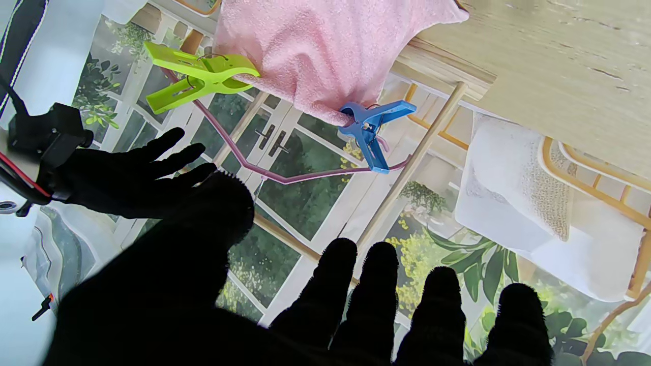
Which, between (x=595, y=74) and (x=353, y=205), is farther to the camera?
(x=353, y=205)

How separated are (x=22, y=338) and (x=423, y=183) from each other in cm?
151.2

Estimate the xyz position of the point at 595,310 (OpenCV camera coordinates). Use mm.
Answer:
(425, 206, 442)

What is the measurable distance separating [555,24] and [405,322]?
53.2cm

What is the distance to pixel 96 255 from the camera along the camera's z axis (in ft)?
2.769

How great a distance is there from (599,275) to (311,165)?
57.7cm

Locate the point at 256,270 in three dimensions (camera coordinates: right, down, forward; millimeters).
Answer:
(-202, 228, 732)

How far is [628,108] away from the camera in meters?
0.258

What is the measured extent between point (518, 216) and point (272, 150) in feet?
1.856

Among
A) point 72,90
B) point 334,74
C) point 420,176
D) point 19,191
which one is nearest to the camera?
point 19,191

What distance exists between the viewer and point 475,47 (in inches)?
12.08

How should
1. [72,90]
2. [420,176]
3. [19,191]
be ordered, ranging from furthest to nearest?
[72,90] > [420,176] > [19,191]

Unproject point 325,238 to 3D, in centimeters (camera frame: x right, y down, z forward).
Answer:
(-1.7, 12.8, 65.7)

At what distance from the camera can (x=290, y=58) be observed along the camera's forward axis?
1.330 ft

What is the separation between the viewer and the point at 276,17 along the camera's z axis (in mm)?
378

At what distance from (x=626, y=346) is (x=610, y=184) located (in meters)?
0.251

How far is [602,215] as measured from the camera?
44.9cm

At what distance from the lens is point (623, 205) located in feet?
1.434

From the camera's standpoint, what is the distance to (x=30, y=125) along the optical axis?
0.765ft

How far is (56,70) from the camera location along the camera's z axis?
2.820 feet

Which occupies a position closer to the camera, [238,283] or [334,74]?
[334,74]

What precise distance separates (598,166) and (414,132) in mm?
305

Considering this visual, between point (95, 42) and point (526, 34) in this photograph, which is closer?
point (526, 34)
